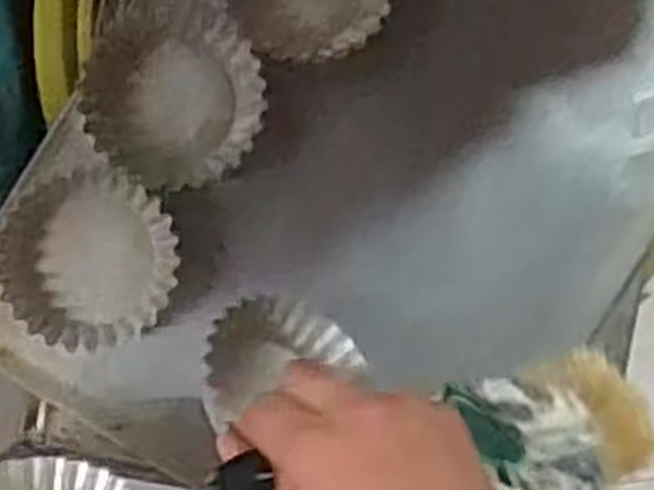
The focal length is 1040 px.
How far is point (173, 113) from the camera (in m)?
0.571
